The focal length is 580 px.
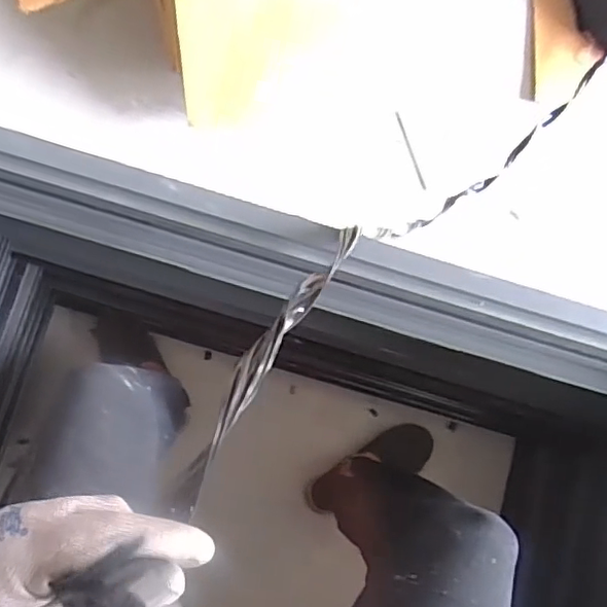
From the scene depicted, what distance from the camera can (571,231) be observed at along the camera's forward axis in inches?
51.50

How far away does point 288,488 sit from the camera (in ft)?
3.34

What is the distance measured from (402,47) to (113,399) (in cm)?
110.1

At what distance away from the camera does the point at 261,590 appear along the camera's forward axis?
0.96 meters

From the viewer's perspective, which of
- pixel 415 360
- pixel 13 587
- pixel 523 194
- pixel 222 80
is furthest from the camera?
pixel 523 194

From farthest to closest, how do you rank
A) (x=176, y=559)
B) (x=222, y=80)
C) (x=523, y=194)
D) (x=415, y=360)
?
1. (x=523, y=194)
2. (x=222, y=80)
3. (x=415, y=360)
4. (x=176, y=559)

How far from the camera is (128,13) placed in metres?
1.27

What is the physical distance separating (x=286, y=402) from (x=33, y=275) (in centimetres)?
47.0

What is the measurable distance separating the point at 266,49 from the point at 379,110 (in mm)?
273

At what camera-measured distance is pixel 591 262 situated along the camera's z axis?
1316 mm

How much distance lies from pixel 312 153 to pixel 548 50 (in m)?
0.58

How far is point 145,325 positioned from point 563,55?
1070 millimetres

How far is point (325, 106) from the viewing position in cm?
128.8

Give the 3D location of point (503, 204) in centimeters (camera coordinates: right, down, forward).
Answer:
(39.7, -18.2, 128.6)

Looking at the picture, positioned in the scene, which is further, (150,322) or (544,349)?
(150,322)

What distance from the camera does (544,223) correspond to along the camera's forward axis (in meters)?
1.30

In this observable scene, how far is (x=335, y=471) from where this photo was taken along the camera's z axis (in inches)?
38.79

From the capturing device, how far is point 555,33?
1.45 metres

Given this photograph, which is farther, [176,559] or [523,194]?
[523,194]

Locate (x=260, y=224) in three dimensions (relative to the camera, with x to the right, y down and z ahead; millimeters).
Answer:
(-44, -70, 587)

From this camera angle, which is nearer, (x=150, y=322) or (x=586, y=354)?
(x=586, y=354)

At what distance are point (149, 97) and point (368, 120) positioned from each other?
0.45 m

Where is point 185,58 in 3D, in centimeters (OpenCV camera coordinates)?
(-21.1, -40.7, 109.2)
